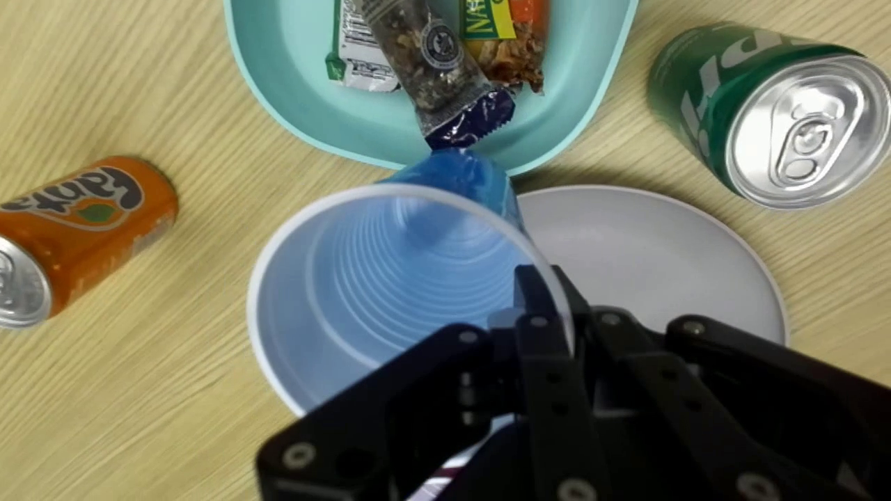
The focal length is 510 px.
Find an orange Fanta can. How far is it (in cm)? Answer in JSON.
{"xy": [81, 223], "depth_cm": 25.6}
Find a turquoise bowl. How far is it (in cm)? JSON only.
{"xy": [357, 124], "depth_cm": 28.4}
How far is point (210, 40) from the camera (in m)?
0.280
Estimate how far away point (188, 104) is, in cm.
29.7
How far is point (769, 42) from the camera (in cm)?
19.3
